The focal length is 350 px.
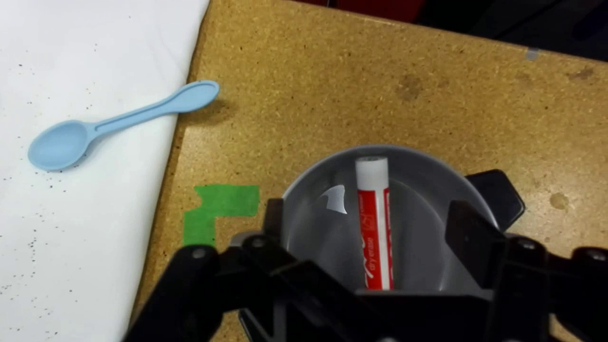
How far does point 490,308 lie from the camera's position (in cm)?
7.9

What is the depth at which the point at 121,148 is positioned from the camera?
248 millimetres

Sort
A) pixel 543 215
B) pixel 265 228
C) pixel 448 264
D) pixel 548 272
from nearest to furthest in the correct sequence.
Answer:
1. pixel 548 272
2. pixel 265 228
3. pixel 448 264
4. pixel 543 215

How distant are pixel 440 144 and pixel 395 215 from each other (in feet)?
0.20

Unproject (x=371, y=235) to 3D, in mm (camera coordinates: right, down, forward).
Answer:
(36, 33, 185)

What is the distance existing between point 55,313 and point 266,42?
23.8 cm

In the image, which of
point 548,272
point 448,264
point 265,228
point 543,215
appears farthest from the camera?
point 543,215

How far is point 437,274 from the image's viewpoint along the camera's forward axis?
21.2cm

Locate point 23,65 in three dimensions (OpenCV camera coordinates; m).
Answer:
(-0.211, -0.081, 0.262)

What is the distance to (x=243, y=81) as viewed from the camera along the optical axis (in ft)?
0.83

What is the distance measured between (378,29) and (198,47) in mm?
134

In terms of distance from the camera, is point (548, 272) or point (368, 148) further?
point (368, 148)

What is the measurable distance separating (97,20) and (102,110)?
72mm

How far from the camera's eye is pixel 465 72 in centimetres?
24.6

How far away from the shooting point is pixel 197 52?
261 mm

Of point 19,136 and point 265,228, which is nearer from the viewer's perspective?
point 265,228

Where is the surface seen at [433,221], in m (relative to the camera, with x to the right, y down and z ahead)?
(0.080, 0.030, 0.215)

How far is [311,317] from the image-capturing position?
0.08 m

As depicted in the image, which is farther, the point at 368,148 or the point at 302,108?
the point at 302,108

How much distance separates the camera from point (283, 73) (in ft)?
0.83

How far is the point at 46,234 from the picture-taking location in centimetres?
24.3

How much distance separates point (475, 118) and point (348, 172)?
0.337 feet

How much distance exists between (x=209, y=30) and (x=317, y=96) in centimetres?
9.7
